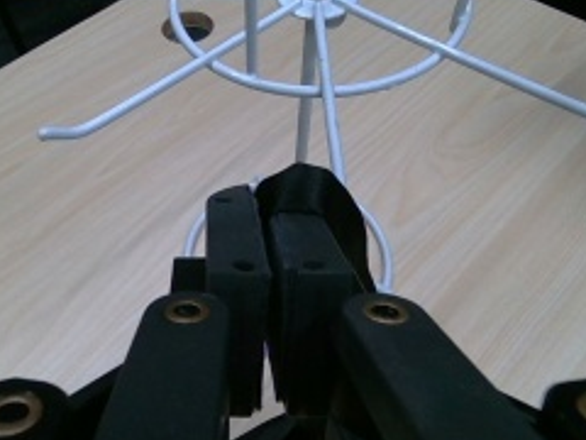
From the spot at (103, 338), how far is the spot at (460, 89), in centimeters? 35.0cm
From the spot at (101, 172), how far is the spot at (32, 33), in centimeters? 130.1cm
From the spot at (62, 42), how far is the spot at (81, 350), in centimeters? 31.3cm
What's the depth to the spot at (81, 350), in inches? Estimated at 12.4in.
